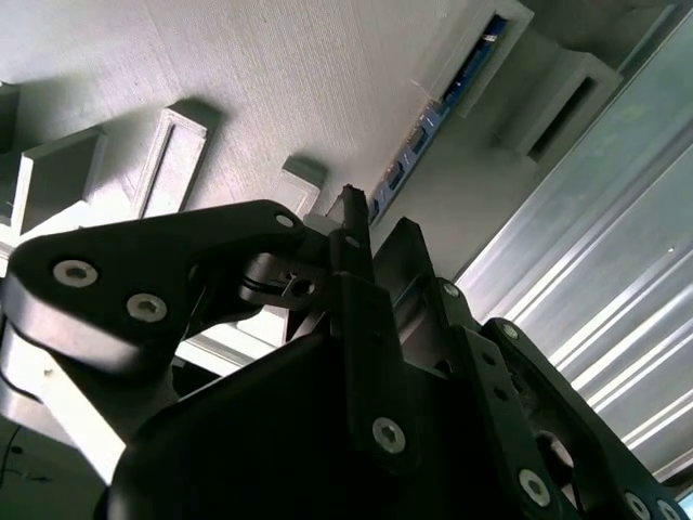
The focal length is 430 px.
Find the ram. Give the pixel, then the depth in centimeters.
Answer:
(433,124), 14.6 centimeters

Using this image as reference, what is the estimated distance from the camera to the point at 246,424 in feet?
0.213

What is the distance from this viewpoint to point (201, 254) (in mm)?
90

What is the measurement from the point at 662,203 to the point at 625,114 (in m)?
0.046

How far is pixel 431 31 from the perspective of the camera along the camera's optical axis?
150mm

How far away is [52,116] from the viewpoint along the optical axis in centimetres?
17.0

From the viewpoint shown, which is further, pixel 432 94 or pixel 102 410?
pixel 432 94

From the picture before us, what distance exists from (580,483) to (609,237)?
13.9 centimetres

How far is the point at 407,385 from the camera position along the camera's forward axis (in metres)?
0.078

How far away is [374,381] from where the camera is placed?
7.5 cm

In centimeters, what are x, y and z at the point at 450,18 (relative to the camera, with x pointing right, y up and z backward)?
(3.7, 8.2, -14.8)

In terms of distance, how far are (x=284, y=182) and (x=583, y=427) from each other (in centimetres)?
12.6

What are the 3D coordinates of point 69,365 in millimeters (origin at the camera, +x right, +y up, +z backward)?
(-44, -18, -68)

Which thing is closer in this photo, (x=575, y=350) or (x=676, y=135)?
(x=676, y=135)

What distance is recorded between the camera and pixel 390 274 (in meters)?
0.152

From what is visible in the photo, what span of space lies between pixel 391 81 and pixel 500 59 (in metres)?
0.041

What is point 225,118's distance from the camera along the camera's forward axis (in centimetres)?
16.7
